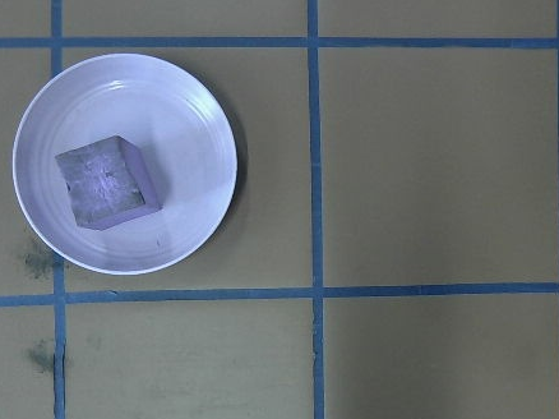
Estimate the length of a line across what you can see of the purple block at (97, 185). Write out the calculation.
Actual size ≈ 6.8 cm
Edge pixels: (69, 195), (146, 170)
Size in the image = √((146 - 69)² + (195 - 170)²) = 81 px
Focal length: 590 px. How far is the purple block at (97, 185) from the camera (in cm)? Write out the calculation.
Distance = focal length × actual size / size in the image = 590 × 6.8 / 81 = 49.5 cm
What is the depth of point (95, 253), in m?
0.540
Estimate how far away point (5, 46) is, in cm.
55.1
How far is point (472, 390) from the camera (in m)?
0.567
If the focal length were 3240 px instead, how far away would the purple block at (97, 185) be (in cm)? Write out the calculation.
Distance = focal length × actual size / size in the image = 3240 × 6.8 / 81 = 272.0 cm
